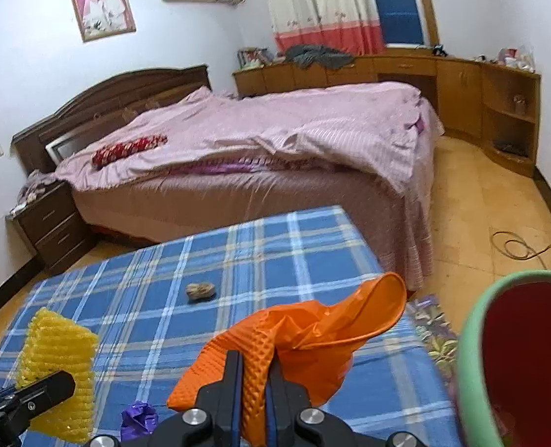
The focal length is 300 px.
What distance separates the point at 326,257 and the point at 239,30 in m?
4.028

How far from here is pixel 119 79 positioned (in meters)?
2.073

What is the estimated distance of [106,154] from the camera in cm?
150.0

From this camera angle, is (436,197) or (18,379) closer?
(18,379)

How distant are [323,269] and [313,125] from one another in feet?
2.241

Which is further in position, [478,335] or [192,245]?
[192,245]

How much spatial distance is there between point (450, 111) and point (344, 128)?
2258 millimetres

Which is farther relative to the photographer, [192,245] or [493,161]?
[493,161]

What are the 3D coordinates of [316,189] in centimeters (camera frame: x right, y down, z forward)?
(11.1, -9.6, 82.0)

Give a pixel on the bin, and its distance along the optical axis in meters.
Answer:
(494,364), 0.269 meters

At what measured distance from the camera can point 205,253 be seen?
39.4 centimetres

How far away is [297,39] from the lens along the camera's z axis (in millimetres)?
3055

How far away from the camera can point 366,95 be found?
5.203 feet

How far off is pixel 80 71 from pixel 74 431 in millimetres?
2588

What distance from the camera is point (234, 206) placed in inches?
38.73

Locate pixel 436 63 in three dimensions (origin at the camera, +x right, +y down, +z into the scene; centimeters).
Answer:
(149.4, -156.7, 223.3)

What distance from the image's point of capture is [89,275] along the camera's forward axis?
16.24 inches

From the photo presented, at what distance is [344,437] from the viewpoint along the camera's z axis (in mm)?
60
